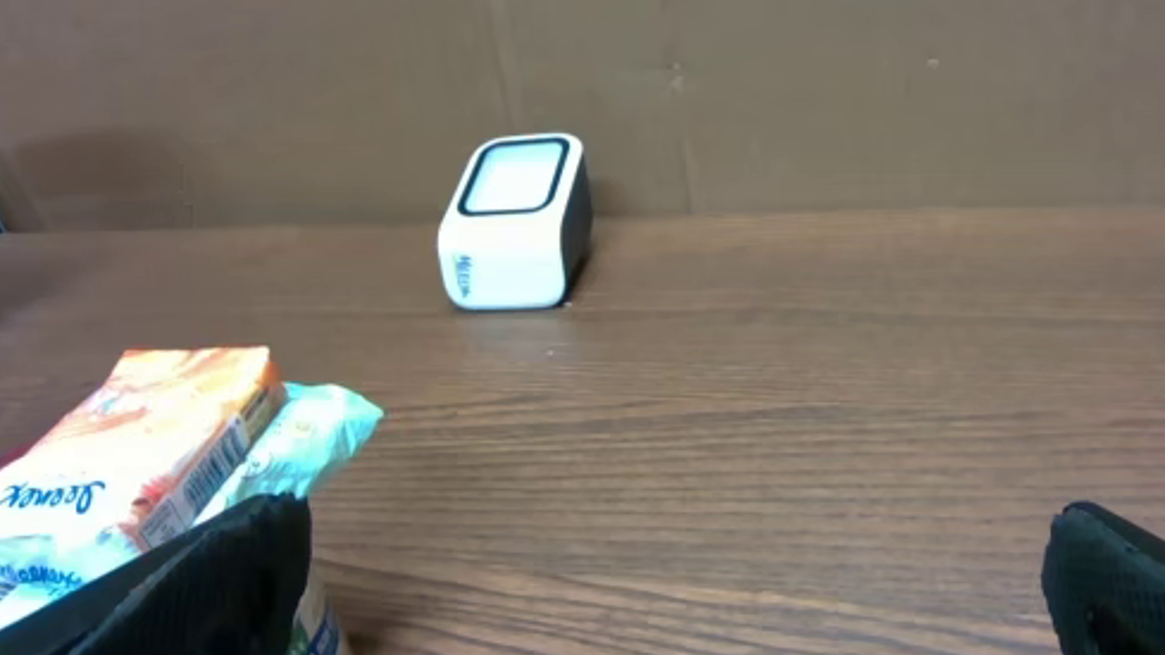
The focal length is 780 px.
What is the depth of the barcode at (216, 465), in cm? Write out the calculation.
Real size ~ 2.2 cm
Edges: (189, 500), (240, 437)
Apparent size = sqrt((240 - 189)**2 + (500 - 437)**2) = 81 px
Distance from the camera = focal length * real size / apparent size = 780 * 2.2 / 81 = 21.2 cm
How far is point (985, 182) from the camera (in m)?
0.59
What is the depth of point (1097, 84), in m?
0.54
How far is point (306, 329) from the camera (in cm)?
55.4
